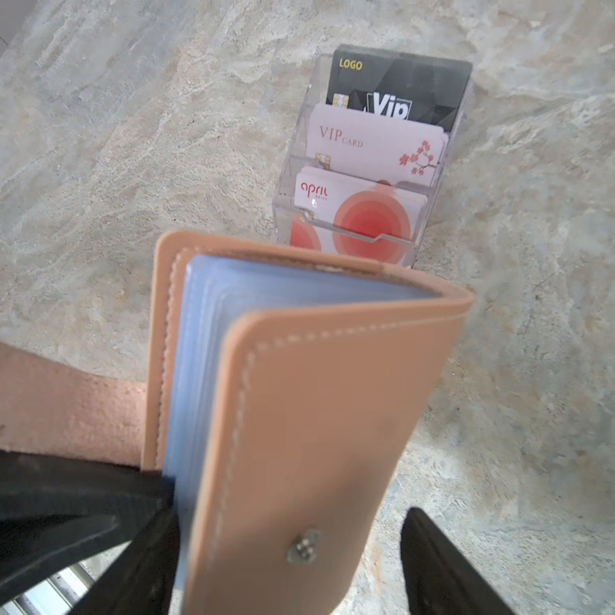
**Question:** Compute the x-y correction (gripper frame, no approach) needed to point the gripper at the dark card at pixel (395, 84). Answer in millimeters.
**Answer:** 69 millimeters to the right, 119 millimeters up.

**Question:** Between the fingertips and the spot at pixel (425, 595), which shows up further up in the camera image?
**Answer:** The fingertips.

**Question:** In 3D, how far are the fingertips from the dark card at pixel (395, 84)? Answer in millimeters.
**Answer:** 247 millimeters.

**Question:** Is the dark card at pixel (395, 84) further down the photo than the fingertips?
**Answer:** No.

